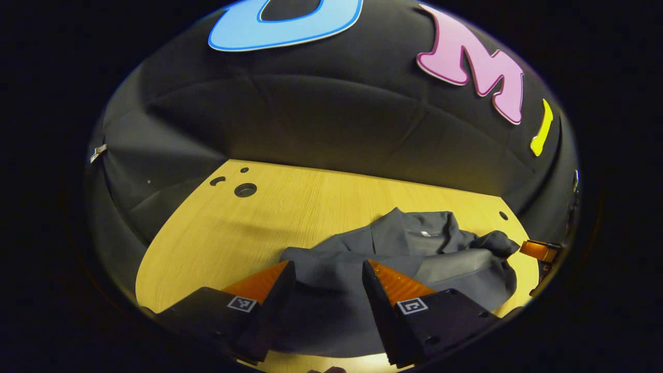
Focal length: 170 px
Q1. Which of the surface at (380, 300) and the surface at (410, 198) is at the greater distance from the camera?
A1. the surface at (410, 198)

Q2. Can you measure the surface at (410, 198) to the surface at (329, 252)? No need to be exact.
A2. 26 cm

Q3. Which has the larger distance to the camera, the surface at (217, 182) or the surface at (251, 101)?
A3. the surface at (217, 182)

